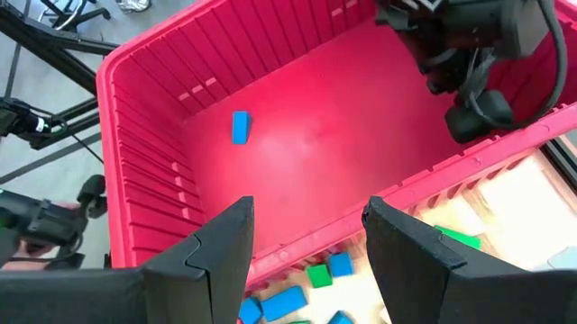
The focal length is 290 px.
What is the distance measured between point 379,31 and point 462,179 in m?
0.437

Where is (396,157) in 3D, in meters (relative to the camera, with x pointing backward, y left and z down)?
(-0.487, -0.180, -0.005)

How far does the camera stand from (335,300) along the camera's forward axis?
0.436m

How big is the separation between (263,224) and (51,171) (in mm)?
2090

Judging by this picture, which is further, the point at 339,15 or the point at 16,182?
the point at 16,182

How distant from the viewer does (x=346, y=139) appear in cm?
52.6

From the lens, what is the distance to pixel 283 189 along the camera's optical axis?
1.723 feet

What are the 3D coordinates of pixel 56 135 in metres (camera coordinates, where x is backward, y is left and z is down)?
(-0.746, 0.593, -0.066)

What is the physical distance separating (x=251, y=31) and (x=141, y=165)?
0.305 meters

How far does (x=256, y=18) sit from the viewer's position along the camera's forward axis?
51.7 cm

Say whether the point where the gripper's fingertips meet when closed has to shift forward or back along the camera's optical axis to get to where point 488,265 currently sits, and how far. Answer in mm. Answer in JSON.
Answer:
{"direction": "back", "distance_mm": 49}

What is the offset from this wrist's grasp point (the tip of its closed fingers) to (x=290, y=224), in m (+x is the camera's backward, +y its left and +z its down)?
(-0.386, 0.005, 0.088)

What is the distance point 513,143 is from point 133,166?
0.449 metres

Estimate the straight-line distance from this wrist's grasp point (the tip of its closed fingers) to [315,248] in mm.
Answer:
184

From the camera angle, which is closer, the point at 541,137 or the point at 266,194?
the point at 541,137

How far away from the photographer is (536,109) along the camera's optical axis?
0.393m

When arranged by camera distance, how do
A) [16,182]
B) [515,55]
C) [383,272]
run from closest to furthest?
[383,272], [515,55], [16,182]

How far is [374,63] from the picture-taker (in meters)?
0.570

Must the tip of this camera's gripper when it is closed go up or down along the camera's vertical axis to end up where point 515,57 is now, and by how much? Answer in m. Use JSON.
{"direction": "up", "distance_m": 0.110}

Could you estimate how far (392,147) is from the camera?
1.628 ft

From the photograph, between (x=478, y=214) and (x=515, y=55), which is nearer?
(x=515, y=55)

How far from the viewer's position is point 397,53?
0.565m

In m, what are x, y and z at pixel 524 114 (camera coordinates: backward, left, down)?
(-0.420, -0.342, -0.067)

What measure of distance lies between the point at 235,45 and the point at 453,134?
0.401 metres

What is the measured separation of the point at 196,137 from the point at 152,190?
0.716 feet

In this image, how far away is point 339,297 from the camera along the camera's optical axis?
436mm

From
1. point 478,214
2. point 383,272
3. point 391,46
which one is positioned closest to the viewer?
point 383,272
